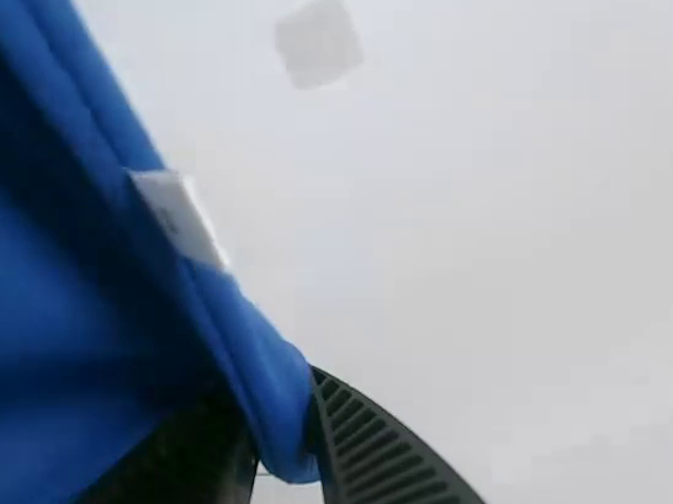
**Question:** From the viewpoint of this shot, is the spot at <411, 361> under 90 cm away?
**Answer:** yes

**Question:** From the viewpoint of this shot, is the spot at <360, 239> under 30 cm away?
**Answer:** no

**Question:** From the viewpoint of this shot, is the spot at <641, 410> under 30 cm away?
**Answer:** no

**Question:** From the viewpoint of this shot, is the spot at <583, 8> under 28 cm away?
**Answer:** no

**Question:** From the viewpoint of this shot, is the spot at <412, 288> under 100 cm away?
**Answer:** yes

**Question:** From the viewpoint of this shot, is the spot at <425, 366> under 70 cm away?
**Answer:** yes

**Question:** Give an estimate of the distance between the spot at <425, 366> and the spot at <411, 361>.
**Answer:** 1.5 cm

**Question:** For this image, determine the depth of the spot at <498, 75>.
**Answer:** 46.3 cm

